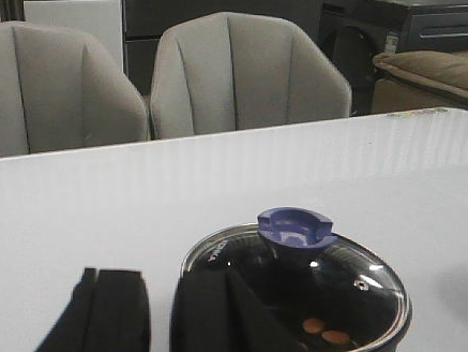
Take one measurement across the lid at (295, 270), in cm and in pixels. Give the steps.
True span ≈ 16.7 cm
Endpoints: (229, 227), (395, 335)
Span in the image = √((395 - 229)² + (335 - 227)²) = 198 px
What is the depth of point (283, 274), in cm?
40.0
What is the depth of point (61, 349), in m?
0.084
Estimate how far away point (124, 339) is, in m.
0.088
